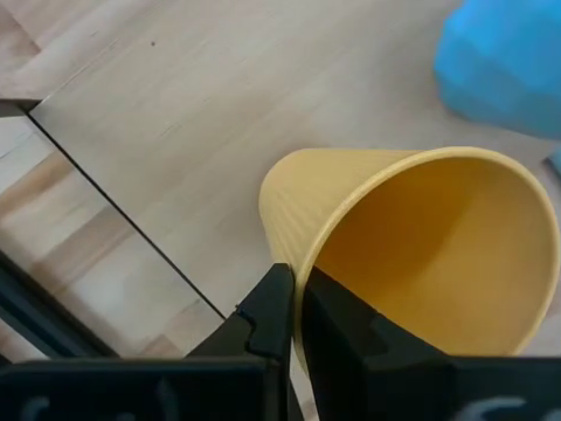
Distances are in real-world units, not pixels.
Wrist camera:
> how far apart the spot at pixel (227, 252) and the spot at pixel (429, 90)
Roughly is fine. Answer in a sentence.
I get 141 mm.
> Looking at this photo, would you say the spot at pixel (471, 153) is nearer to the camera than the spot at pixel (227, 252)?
yes
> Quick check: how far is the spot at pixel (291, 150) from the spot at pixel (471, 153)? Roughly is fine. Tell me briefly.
Straight line: 114 mm.
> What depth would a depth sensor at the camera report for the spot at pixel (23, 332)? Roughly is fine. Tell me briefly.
221 mm, roughly.
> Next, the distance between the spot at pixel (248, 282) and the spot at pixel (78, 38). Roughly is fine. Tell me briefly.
167 mm
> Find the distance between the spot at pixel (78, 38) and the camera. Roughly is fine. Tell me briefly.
205 mm, roughly.
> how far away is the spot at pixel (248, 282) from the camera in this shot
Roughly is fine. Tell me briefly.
Estimated at 216 mm.
